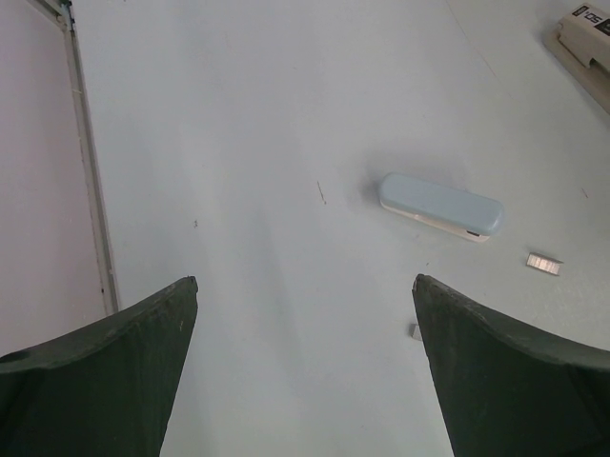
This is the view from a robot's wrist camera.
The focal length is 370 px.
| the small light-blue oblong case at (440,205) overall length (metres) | 0.10 |
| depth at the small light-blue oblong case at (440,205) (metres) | 0.31 |
